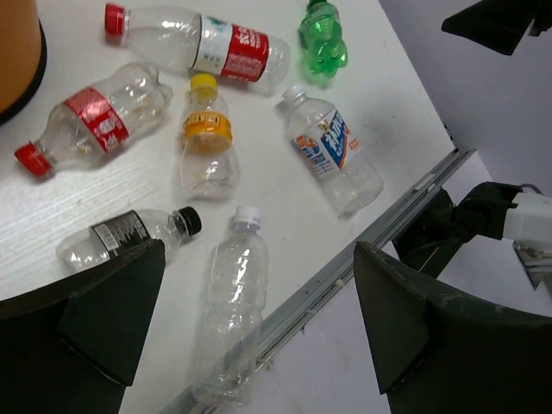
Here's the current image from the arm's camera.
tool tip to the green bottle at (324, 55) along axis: 41.4 centimetres.
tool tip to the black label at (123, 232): 20.5 centimetres.
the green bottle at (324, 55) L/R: Right.
